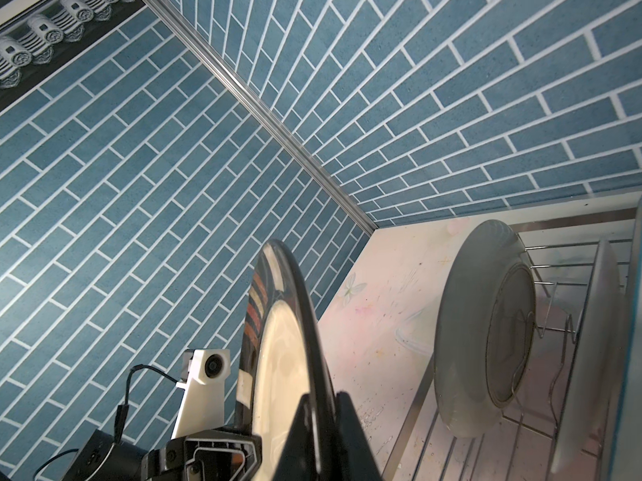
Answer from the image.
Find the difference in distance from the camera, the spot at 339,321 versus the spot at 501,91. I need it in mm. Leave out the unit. 302
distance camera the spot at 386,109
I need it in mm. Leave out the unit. 551
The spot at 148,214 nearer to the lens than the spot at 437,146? No
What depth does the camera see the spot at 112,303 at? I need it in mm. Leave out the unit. 628
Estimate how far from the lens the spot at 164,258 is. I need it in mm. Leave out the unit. 680
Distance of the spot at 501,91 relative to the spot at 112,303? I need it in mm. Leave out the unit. 857
